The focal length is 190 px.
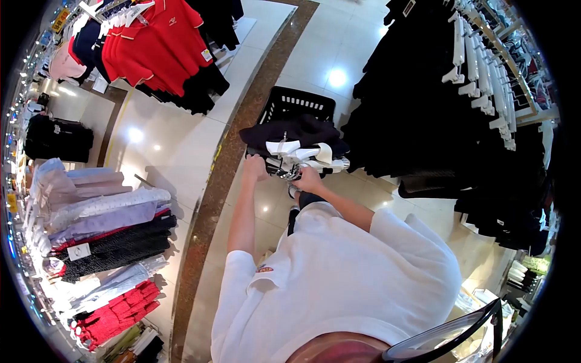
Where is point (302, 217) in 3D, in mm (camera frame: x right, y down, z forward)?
(72, 156, 604)

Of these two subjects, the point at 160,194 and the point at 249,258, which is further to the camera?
the point at 160,194

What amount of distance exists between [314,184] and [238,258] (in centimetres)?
33.3

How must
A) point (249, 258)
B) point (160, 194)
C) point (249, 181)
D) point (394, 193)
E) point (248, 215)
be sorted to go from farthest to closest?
point (394, 193), point (160, 194), point (249, 181), point (248, 215), point (249, 258)

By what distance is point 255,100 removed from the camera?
1432 mm

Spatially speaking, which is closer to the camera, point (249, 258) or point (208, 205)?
point (249, 258)

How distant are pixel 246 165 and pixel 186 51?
78.1cm

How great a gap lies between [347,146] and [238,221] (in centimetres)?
57.2

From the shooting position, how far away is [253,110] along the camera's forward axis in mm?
1424

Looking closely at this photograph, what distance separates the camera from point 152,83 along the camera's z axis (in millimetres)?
806

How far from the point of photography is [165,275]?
1.412 metres

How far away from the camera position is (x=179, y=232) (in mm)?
1437

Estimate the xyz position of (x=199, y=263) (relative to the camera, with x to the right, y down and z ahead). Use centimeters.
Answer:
(-72.6, 82.7, 139.9)

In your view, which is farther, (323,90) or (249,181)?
(323,90)

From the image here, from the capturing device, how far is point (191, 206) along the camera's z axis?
144.2 centimetres

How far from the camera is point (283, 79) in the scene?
4.702 ft

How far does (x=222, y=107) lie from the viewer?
144.9 centimetres

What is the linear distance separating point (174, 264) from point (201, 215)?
0.646 meters

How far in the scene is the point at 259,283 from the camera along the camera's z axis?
0.311 metres

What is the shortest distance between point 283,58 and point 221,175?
1.154 metres

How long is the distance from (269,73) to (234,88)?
33.1 centimetres

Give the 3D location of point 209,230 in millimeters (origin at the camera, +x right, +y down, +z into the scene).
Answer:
(-608, 509, 1446)

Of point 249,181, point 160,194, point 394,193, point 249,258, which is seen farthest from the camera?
point 394,193
